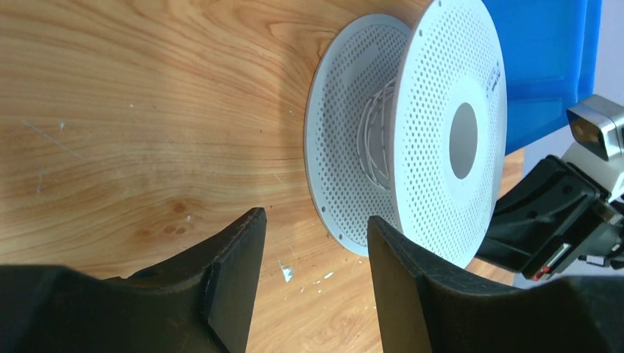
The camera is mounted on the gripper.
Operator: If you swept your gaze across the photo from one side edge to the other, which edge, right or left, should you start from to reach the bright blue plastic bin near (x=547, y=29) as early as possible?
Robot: right
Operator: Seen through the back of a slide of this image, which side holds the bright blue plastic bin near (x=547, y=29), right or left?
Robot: left
